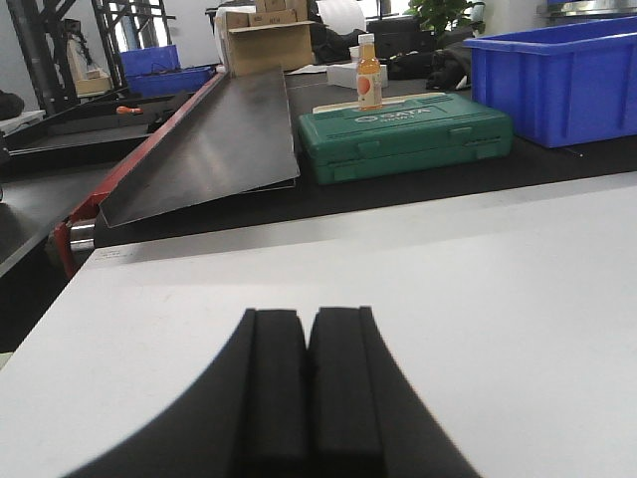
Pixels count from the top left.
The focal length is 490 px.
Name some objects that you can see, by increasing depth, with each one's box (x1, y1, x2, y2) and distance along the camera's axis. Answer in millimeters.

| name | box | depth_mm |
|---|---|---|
| green plastic case | [300, 94, 513, 184] | 800 |
| blue plastic bin | [465, 17, 637, 147] | 803 |
| orange juice bottle | [357, 34, 382, 110] | 1229 |
| cardboard box | [227, 21, 314, 76] | 2602 |
| cardboard box | [225, 11, 250, 29] | 2620 |
| cardboard box | [249, 10, 297, 27] | 2627 |

